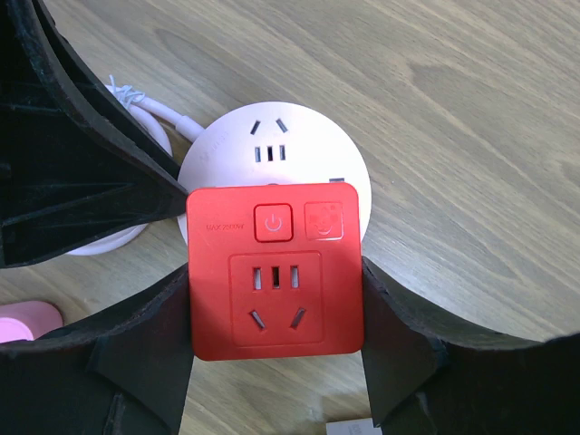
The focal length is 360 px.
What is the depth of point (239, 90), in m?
0.213
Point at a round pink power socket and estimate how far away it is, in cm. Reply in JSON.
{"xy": [24, 321], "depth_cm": 18.0}
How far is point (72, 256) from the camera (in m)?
0.210
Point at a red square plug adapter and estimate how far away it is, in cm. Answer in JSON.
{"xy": [276, 274], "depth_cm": 12.1}
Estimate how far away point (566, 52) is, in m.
0.212
